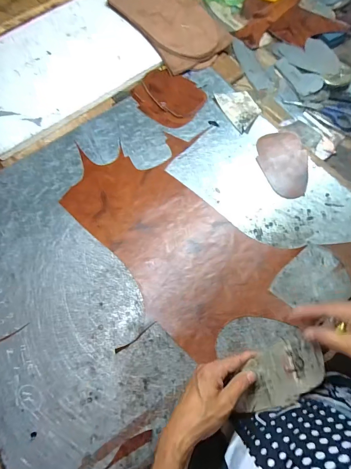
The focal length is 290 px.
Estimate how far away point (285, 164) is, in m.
0.60
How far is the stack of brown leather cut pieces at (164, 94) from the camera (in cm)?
68.5
